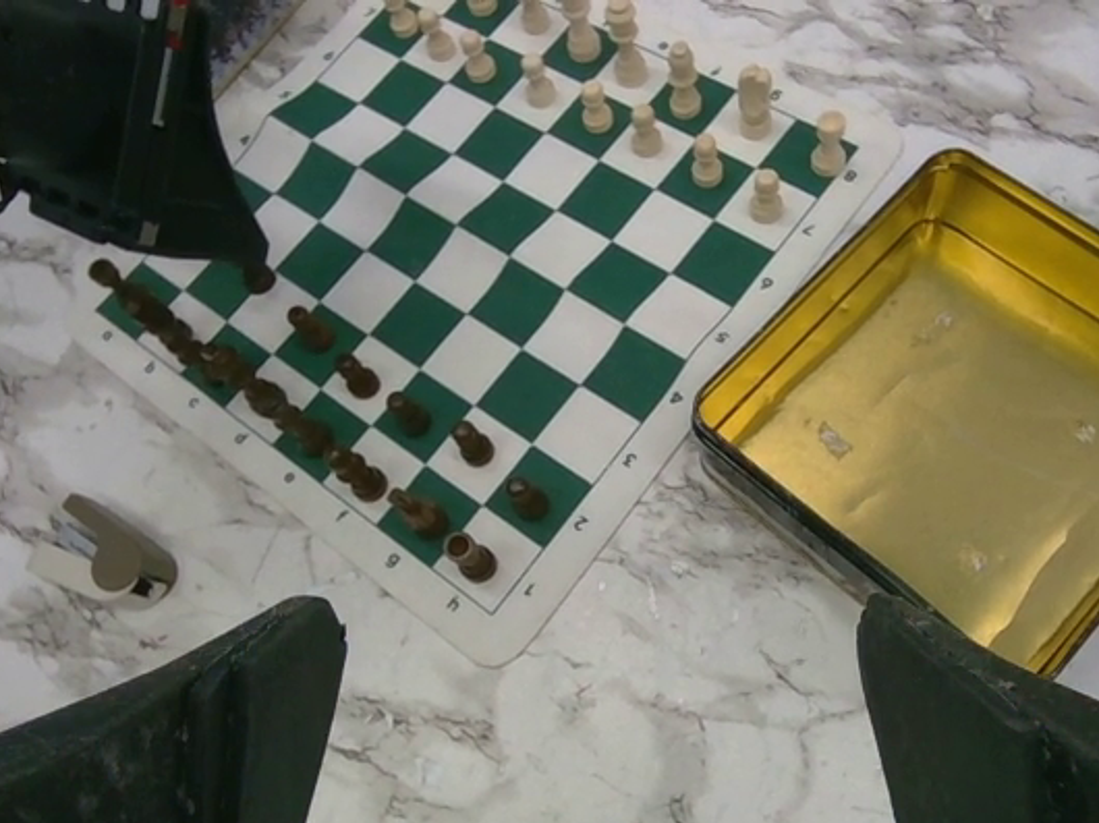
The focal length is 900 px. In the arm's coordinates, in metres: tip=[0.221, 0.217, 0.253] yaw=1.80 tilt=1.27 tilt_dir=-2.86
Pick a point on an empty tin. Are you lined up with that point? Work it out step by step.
Empty tin: at (988, 394)
Going straight down, the gripper lands at: (708, 770)
Gap right in the image ≈ 0.130 m
Gap up in the image ≈ 0.157 m
Image right, in the arm's axes = (cos(yaw), sin(yaw)) = (cos(1.80), sin(1.80)) = (-0.227, 0.974)
Image up, in the arm's axes = (-sin(yaw), cos(yaw)) = (-0.974, -0.227)
Move = gap right × image right + gap up × image up = 0.130 × (-0.227, 0.974) + 0.157 × (-0.974, -0.227) = (-0.182, 0.091) m
Goal = tip + move = (0.221, 0.217) + (-0.182, 0.091) = (0.039, 0.308) m
Distance to move = √((-0.182)² + 0.091²) = 0.203 m
Lined up (within 0.02 m)? 0.203 ≥ 0.02, so no
